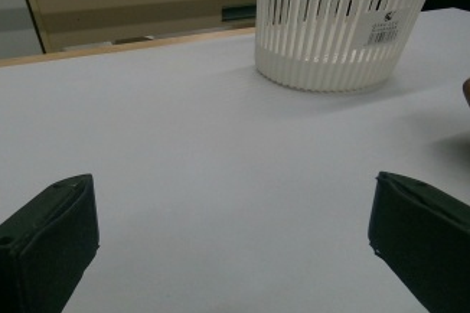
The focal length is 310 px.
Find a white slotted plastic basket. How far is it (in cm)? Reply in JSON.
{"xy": [330, 38], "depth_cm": 26.4}
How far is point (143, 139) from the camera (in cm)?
24.3
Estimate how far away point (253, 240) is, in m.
0.167
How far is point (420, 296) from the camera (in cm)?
7.8
